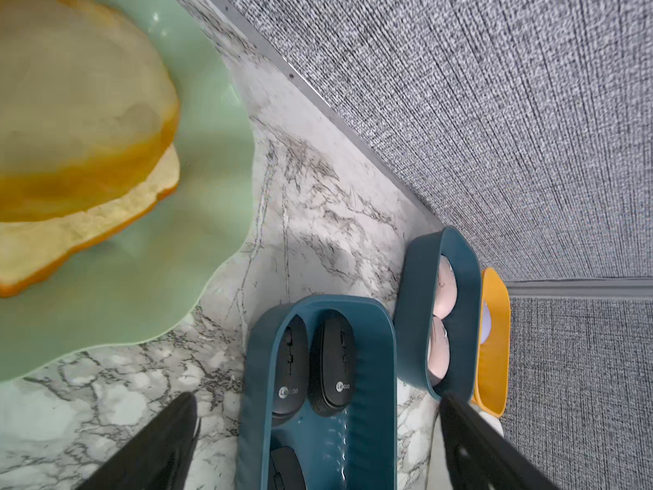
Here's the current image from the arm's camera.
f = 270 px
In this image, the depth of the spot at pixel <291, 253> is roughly 12 in.
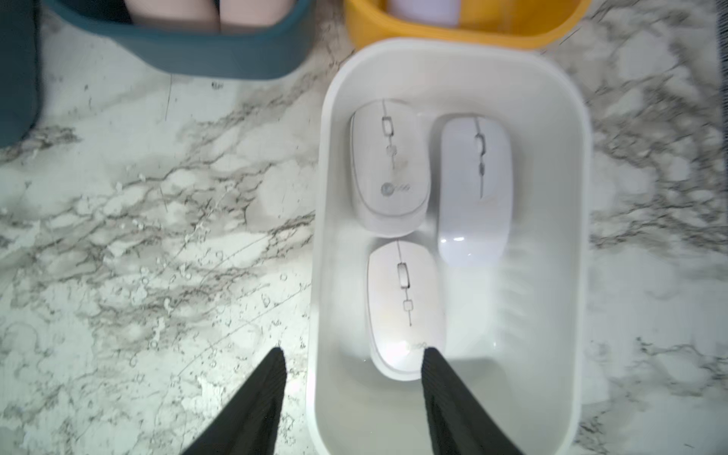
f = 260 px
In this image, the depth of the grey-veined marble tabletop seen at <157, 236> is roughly 8 in.
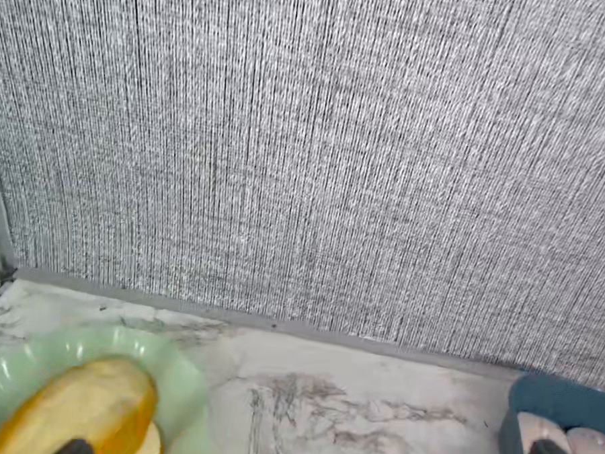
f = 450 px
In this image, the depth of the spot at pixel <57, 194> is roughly 22 in.
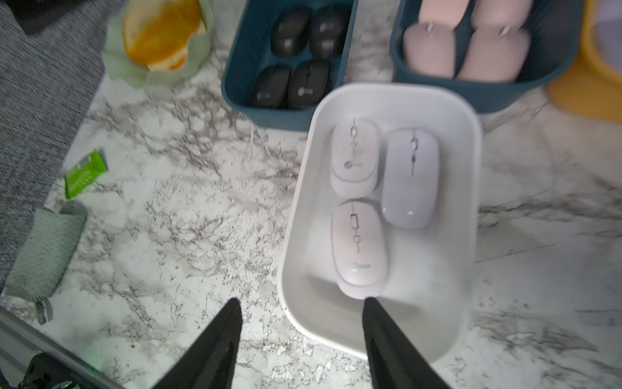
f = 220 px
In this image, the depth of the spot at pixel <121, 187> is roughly 15 in.
